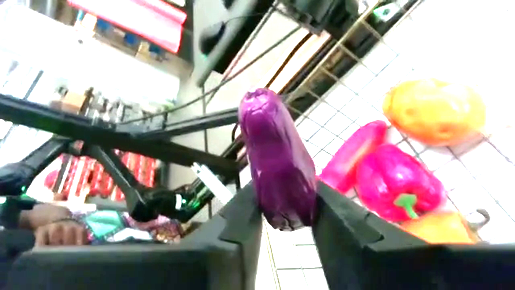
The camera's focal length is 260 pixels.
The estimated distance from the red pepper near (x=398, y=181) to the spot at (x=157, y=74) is 408.0 centimeters.
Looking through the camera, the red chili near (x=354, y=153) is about 29.5 centimeters away.
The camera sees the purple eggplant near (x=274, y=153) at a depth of 7.8 centimeters.
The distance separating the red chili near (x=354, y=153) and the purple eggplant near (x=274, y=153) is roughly 24.0 centimeters.
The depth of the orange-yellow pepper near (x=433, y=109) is 22.1 centimeters.
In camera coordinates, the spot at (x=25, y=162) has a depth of 57.0 centimeters.
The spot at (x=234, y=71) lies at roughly 67.2 centimeters from the camera.
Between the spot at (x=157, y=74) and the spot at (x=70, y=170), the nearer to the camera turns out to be the spot at (x=70, y=170).
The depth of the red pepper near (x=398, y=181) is 24.1 centimeters.
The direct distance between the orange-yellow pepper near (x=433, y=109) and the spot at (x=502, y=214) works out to 10.3 centimeters.
